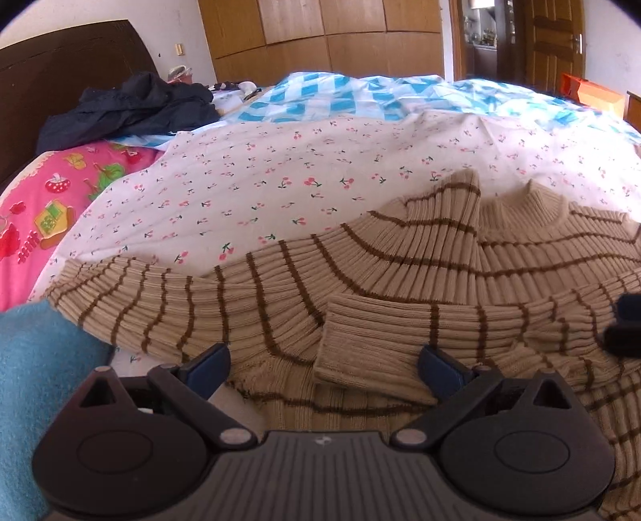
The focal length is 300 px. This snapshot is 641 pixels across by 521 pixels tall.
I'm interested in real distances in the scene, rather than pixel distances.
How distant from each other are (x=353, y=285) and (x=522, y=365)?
0.369ft

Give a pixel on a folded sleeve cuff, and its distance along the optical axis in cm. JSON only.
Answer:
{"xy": [373, 345], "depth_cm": 14.9}

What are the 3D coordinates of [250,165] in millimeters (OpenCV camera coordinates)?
(-94, -147, 365)

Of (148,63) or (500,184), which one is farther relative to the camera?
(148,63)

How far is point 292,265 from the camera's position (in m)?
0.20

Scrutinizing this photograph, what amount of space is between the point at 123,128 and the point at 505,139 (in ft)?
2.37

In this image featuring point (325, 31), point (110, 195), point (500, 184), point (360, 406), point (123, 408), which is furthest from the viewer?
point (325, 31)

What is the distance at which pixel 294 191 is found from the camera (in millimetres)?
292

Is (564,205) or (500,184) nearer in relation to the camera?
(564,205)

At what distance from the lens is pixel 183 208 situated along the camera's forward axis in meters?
0.30

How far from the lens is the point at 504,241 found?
19.8 centimetres

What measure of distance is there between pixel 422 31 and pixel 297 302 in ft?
7.46

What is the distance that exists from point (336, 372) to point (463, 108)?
1.869 ft

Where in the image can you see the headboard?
[60, 68]

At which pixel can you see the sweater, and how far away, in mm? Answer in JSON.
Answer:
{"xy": [401, 281], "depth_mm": 180}

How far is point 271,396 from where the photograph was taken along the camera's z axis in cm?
13.1

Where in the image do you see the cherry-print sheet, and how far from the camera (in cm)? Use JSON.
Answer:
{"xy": [281, 172], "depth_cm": 32.7}

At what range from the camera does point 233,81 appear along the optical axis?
1808 millimetres

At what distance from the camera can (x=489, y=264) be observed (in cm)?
18.3

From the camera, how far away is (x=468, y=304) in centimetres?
16.5

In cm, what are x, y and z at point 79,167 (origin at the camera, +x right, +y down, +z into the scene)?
(-42.4, -19.3, 36.6)
